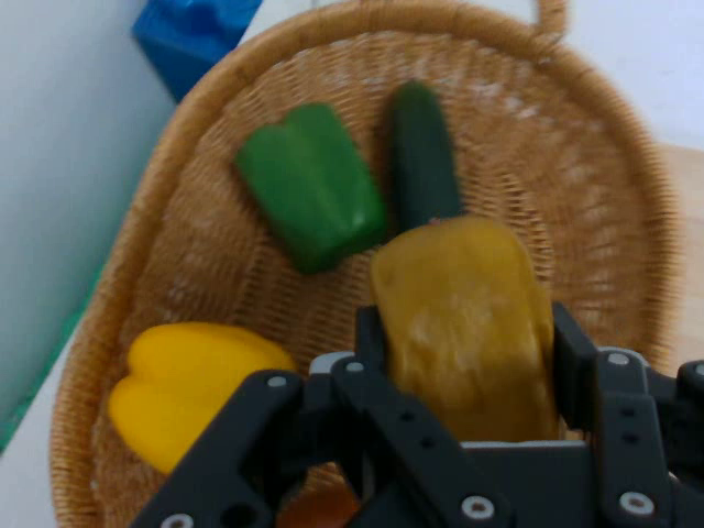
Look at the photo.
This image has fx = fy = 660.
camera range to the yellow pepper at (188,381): 0.300 m
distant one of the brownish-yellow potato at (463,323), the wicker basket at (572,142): the wicker basket
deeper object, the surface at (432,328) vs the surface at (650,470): the surface at (432,328)
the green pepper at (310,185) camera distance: 0.346 m
